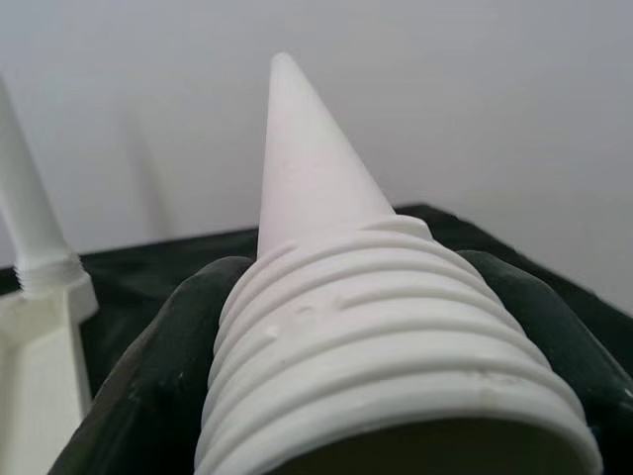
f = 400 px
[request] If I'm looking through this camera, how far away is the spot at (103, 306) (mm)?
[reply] 377 mm
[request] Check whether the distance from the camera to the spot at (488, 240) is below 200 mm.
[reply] no
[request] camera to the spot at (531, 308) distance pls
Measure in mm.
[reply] 69 mm
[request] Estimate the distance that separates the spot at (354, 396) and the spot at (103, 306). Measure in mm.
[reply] 391 mm
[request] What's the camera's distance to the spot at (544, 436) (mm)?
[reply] 60 mm
